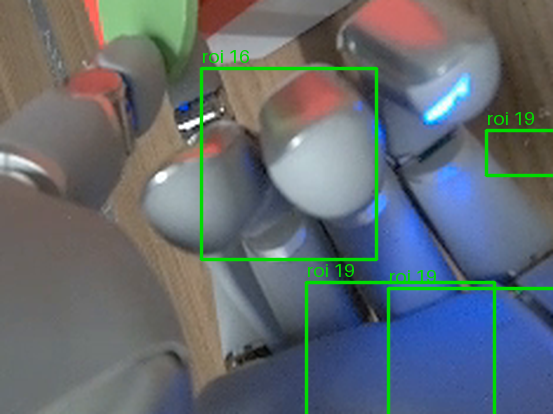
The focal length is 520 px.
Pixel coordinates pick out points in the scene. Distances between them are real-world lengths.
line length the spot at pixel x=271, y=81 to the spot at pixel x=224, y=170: 18 centimetres
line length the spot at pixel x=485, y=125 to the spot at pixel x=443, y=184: 11 centimetres
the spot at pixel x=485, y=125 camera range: 19 centimetres
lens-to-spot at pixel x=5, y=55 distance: 43 centimetres
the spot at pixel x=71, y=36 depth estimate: 36 centimetres
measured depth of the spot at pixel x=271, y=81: 25 centimetres
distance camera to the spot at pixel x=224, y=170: 8 centimetres
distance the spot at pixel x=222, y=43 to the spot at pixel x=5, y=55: 31 centimetres
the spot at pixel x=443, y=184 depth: 9 centimetres
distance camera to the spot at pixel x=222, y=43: 20 centimetres
